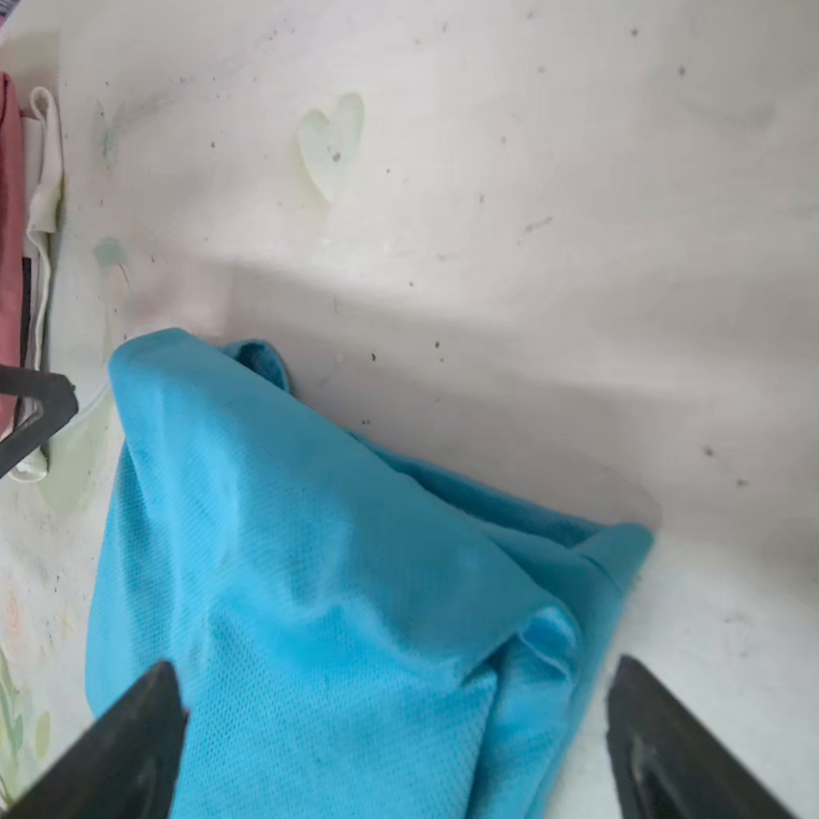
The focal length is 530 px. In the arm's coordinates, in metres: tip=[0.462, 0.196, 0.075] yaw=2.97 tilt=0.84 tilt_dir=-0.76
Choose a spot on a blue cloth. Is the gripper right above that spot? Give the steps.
Blue cloth: at (380, 613)
Where the gripper would land: (426, 663)
Offset right in the image ≈ -0.011 m
Offset up in the image ≈ 0.006 m
Image right, in the arm's axes = (cos(yaw), sin(yaw)) = (cos(2.97), sin(2.97)) = (-0.985, 0.171)
Image up, in the arm's axes = (-sin(yaw), cos(yaw)) = (-0.171, -0.985)
Move = offset right × image right + offset up × image up = -0.011 × (-0.985, 0.171) + 0.006 × (-0.171, -0.985) = (0.010, -0.008) m
Target = tip + move = (0.462, 0.196) + (0.010, -0.008) = (0.472, 0.188) m
Length of the move = √(0.010² + (-0.008)²) = 0.013 m
Lined up (within 0.02 m)? 0.013 < 0.02, so yes
